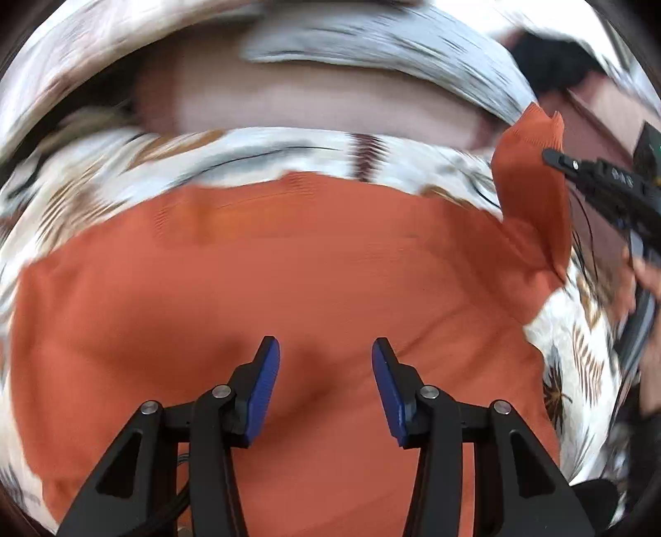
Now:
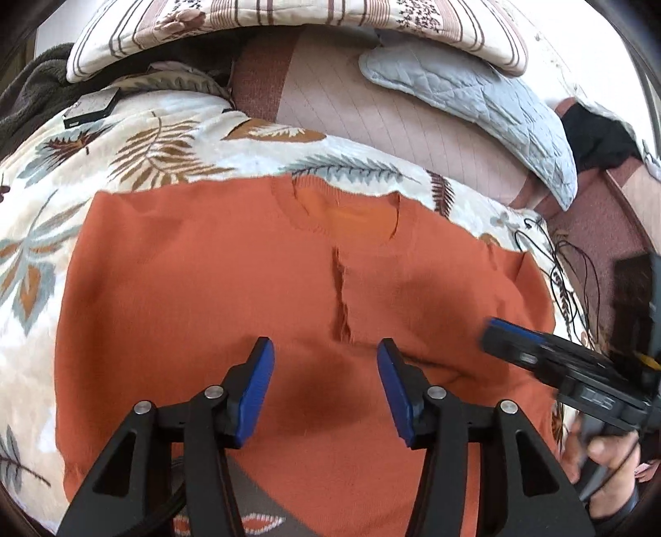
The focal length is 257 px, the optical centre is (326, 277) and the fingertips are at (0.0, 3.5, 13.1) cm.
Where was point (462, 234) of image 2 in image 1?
[390, 195]
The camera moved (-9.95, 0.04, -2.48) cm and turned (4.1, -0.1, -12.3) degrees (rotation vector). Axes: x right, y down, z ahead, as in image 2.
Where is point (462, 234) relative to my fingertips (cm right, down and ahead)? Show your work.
In image 1: (390, 195)
Lens distortion: too large to triangulate
Depth ≈ 30.2 cm
Right of the camera ≈ 18.0 cm
Down from the camera ≈ -5.6 cm
Offset = (right, down, depth) - fingertips = (18.0, -5.6, 30.2) - (0.0, 3.5, 13.1) = (18.0, -9.1, 17.1) cm
If I closed now, would that point be between the fingertips? no
